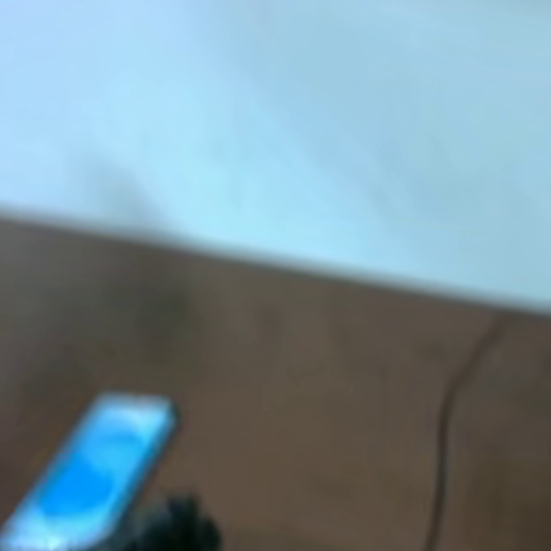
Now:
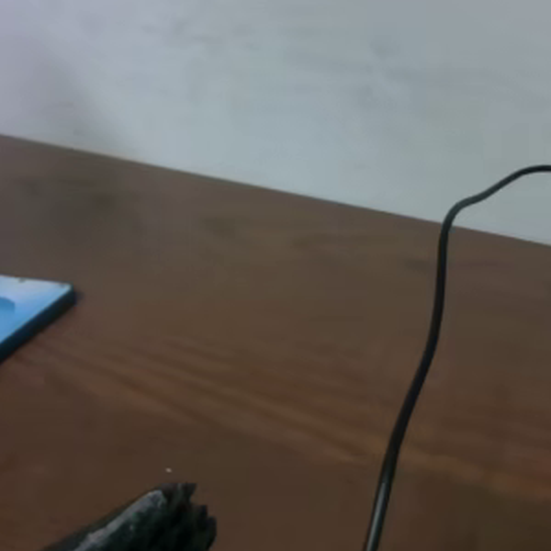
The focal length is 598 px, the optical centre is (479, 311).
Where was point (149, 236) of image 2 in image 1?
[219, 341]
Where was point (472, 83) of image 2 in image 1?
[469, 193]
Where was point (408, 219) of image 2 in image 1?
[420, 295]
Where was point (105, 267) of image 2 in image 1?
[192, 381]
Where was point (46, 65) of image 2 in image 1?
[111, 180]
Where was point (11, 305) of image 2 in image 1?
[139, 438]
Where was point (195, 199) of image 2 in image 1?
[247, 291]
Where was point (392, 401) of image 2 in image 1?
[418, 500]
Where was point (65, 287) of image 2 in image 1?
[171, 414]
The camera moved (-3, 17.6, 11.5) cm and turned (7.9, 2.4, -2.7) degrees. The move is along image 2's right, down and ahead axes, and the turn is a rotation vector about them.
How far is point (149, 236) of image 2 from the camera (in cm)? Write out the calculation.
Same point in image 1: (219, 341)
Lens distortion: small
Corrected for the turn = (219, 341) rotated by (-7.9, -2.4, 2.7) degrees = (181, 413)
Disparity in y = 413 − 236 = 177 px
Pixels from centre = 413 − 311 = 102 px
Depth = (focal length × move down − pixels from centre × move ahead) / disparity = (598 × 17.6 − 102 × 11.5) / 177 = (10524.8 − 1173) / 177 = 9351.8 / 177 = 52.8 cm
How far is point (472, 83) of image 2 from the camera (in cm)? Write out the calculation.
Same point in image 1: (469, 193)
Lens distortion: small
Corrected for the turn = (469, 193) rotated by (-7.9, -2.4, 2.7) degrees = (448, 276)
Disparity in y = 276 − 83 = 193 px
Pixels from centre = 276 − 311 = -35 px
Depth = (focal length × move down − pixels from centre × move ahead) / disparity = (598 × 17.6 − (-35) × 11.5) / 193 = (10524.8 − (-402.5)) / 193 = 10927.3 / 193 = 56.6 cm
